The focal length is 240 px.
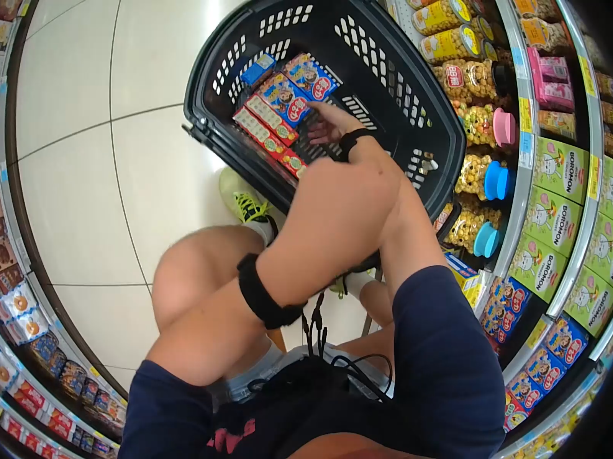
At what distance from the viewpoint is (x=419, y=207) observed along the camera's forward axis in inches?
11.28

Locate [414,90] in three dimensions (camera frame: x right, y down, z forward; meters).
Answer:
(0.220, -0.266, 0.367)

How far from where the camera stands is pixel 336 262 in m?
0.182

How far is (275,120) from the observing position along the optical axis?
509mm

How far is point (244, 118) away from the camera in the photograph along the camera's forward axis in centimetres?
49.1

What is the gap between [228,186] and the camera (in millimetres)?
637

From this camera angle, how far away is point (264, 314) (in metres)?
0.184

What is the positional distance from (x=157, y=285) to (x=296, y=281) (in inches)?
7.65

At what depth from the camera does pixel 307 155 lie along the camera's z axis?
654 millimetres

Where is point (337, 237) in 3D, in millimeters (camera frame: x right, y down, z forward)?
(24, 6, 176)

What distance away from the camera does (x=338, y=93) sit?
1.956 ft

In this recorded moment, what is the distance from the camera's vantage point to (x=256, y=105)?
1.596ft

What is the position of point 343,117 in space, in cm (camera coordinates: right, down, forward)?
(7.5, -21.5, 41.5)
